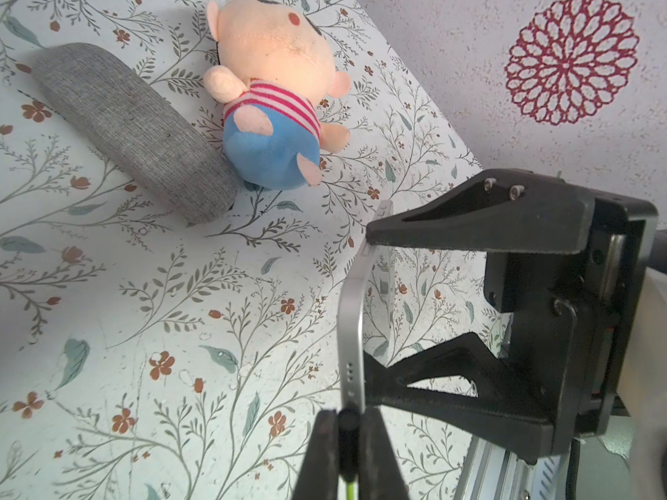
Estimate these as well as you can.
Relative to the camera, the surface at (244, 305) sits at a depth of 0.273 meters.
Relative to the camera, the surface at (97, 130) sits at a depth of 0.244 meters.
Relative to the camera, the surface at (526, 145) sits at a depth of 0.574 meters.
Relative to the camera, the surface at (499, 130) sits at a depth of 0.589 meters.
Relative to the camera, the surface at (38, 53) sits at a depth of 0.263 meters.
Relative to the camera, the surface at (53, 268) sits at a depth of 0.226 meters.
